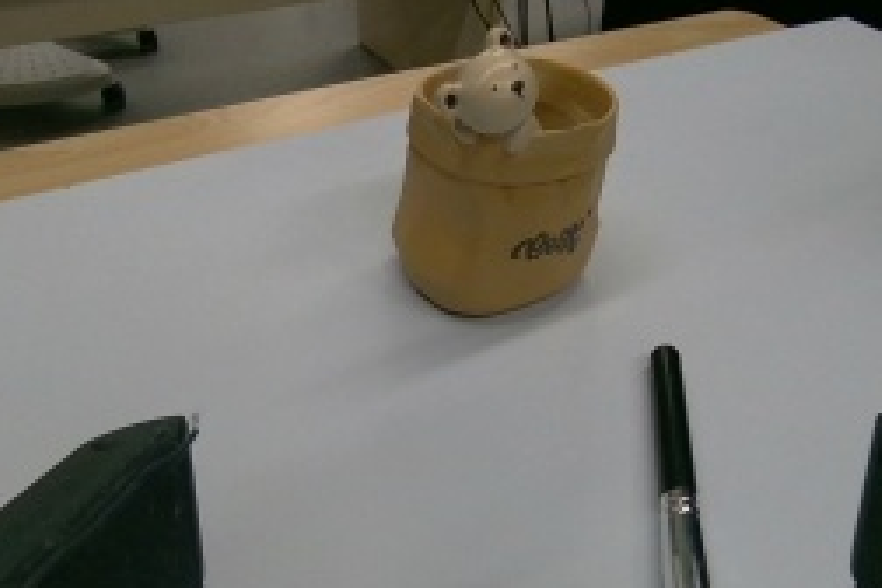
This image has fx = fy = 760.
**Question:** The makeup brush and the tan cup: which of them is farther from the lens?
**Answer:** the tan cup

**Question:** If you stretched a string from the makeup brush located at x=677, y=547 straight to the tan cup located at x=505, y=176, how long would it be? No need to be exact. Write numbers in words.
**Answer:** fourteen centimetres

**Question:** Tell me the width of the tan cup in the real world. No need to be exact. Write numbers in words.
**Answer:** seven centimetres

